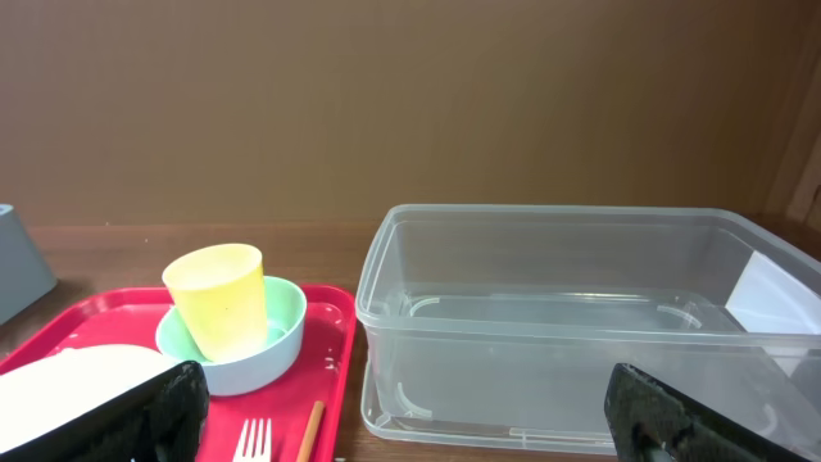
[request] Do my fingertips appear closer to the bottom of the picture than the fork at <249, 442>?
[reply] no
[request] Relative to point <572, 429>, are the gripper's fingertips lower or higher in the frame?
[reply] higher
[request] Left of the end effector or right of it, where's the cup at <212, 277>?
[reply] left
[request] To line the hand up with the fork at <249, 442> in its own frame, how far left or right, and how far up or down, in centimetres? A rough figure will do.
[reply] 11 centimetres left / 18 centimetres down
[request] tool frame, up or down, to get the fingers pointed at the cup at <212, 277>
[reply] down
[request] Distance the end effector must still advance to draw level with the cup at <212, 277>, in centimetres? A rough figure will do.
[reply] 21 centimetres
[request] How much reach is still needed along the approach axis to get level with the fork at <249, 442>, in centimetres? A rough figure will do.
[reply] 13 centimetres
